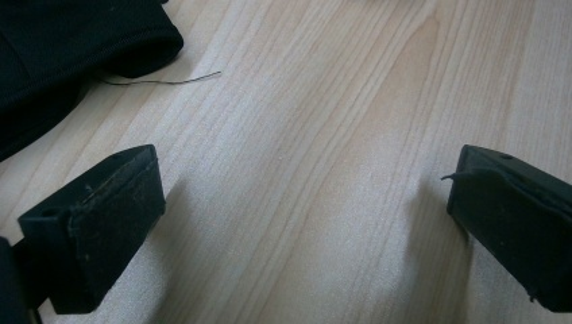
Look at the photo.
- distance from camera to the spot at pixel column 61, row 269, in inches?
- 2.0 in
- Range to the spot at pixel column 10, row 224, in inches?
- 3.6 in
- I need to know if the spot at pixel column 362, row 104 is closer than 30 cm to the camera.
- yes
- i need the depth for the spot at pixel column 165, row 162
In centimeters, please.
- 10.0 cm
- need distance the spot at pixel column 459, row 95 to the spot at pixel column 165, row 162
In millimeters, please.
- 112 mm
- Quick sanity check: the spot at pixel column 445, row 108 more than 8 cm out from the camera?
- yes
